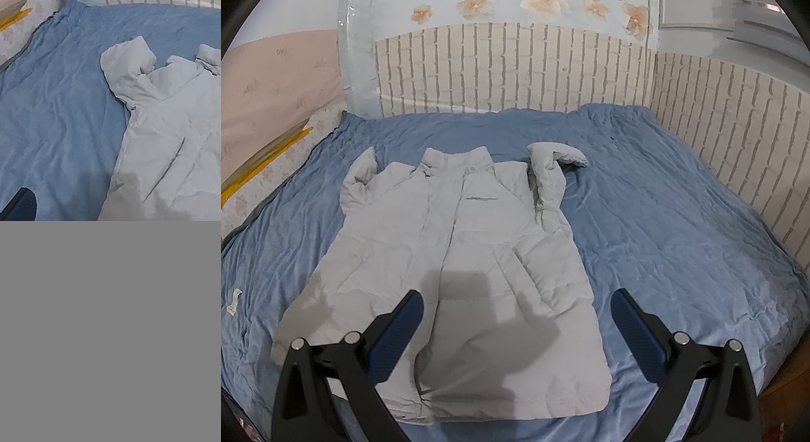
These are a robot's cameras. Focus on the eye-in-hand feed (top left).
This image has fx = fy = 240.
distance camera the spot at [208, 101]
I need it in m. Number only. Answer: 0.543
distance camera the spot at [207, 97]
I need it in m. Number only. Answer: 0.555
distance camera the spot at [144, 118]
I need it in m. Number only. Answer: 0.534
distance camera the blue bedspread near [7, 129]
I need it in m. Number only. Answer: 0.637
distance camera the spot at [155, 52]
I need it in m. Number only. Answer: 0.862
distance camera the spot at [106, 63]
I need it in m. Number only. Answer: 0.792
